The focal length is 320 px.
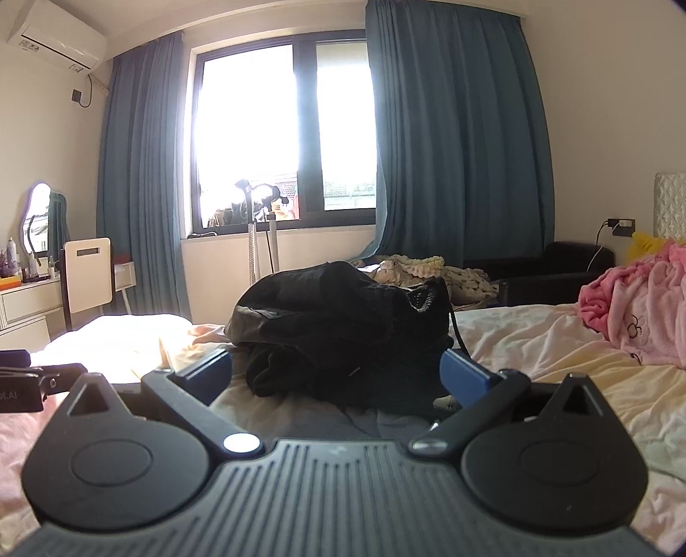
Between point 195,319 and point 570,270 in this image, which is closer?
point 570,270

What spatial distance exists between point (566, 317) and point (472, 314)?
0.804ft

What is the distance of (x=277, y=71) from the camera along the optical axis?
189.1cm

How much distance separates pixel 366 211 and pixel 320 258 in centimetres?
39.4

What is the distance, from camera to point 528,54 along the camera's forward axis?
152.6 centimetres

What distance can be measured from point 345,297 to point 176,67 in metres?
2.229

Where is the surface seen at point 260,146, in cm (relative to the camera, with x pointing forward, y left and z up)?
(198.9, 50.6, 86.5)

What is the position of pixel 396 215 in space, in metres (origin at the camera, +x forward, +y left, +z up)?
(1.722, -0.329, 0.332)

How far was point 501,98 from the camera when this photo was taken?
1.615 metres

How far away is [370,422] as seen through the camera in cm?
38.4

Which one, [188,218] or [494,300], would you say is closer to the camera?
[494,300]

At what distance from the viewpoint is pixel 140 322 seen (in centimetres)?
66.2

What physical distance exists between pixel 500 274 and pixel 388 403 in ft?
5.310

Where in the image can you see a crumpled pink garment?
[634,308]

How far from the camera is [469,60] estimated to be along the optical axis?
5.173ft

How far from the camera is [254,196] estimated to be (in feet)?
5.007

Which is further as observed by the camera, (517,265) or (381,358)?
(517,265)

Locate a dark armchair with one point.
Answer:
[553, 270]

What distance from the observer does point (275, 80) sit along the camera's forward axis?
190.3cm
